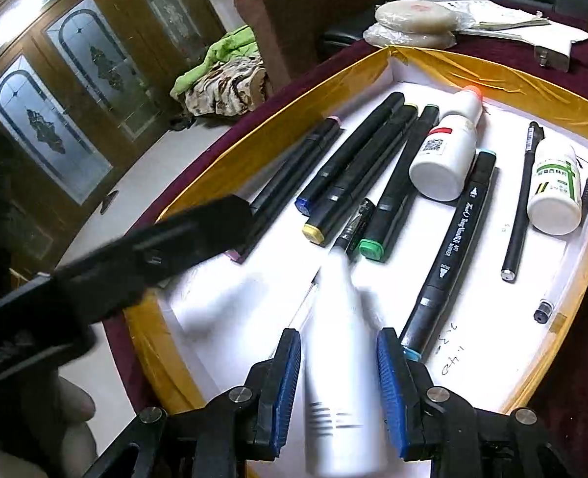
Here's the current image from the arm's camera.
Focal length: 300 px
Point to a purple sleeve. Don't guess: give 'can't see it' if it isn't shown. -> can't see it
Next: the spot at (235, 280) or the spot at (459, 237), which is closer to the camera? Reply in plain English. -> I'd say the spot at (459, 237).
Find a white spray bottle and give the pixel. Don't guess: give 'can't see it' if it isn't shown. -> (340, 372)
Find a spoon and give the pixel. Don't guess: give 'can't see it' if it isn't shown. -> can't see it
What distance is there between the spot at (208, 21) and the spot at (175, 94)? [millimetres] Reply in plain English. -> Around 1140 millimetres.
